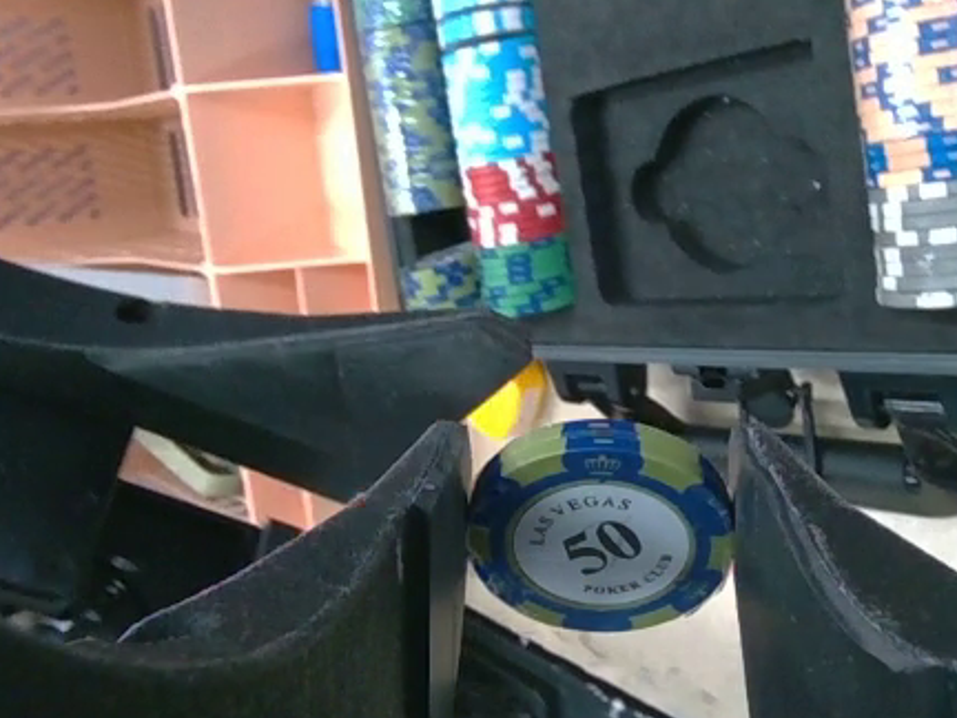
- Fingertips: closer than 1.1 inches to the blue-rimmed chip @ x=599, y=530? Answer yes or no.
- yes
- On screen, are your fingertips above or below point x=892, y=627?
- above
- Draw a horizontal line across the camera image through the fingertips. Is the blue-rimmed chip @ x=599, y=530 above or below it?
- below
